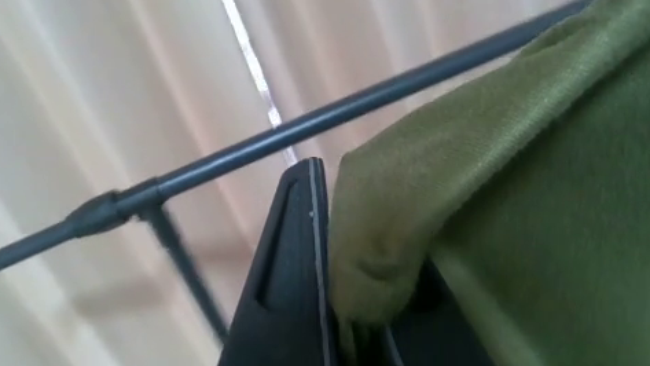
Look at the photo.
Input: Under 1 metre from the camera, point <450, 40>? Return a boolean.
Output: True
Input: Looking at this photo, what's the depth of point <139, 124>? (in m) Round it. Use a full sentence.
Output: Measured from the camera, point <139, 124> is 0.58 metres away.
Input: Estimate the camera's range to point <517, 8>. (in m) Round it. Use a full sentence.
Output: The distance between the lens and point <517, 8> is 0.63 metres.
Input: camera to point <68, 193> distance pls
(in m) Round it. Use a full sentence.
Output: The camera depth at point <68, 193> is 0.59 metres.
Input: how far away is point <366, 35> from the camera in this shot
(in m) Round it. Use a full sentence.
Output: In camera coordinates, point <366, 35> has a depth of 0.60 metres.
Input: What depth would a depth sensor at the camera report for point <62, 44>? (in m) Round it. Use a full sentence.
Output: The camera sees point <62, 44> at a depth of 0.51 metres.
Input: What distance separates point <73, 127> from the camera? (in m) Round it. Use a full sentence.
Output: Seen from the camera, point <73, 127> lies at a depth of 0.55 metres.
